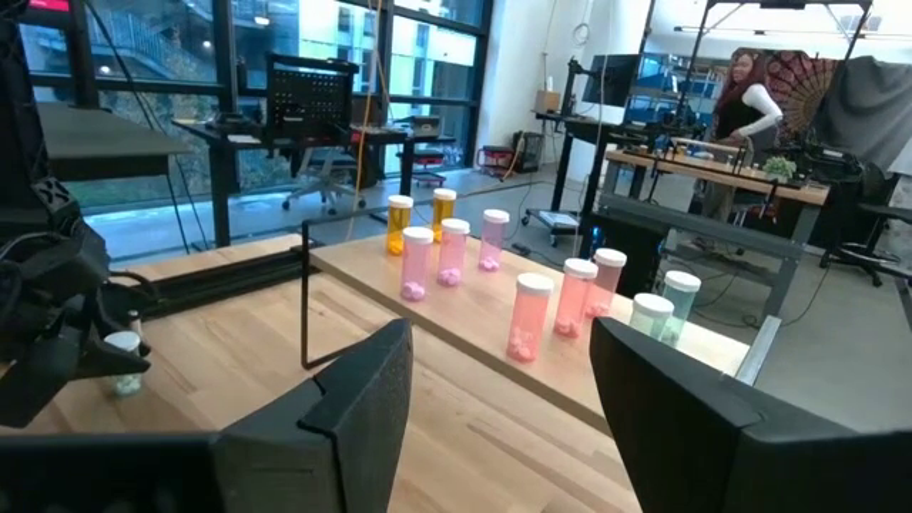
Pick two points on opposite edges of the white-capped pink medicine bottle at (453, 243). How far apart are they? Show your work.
Actual span ~ 6.6 cm
Opposite edges: (451, 286), (455, 219)
Span in pixels = sqrt((455 - 451)**2 + (286 - 219)**2) = 67 px
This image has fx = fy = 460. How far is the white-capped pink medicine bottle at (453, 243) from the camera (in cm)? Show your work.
Distance = focal length * actual span / span in pixels = 460 * 6.6 / 67 = 45.3 cm
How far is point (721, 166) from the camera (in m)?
2.75
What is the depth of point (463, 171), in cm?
543.6
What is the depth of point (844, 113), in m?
3.64
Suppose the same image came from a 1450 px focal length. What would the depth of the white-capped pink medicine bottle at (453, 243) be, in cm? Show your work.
Distance = focal length * actual span / span in pixels = 1450 * 6.6 / 67 = 142.8 cm
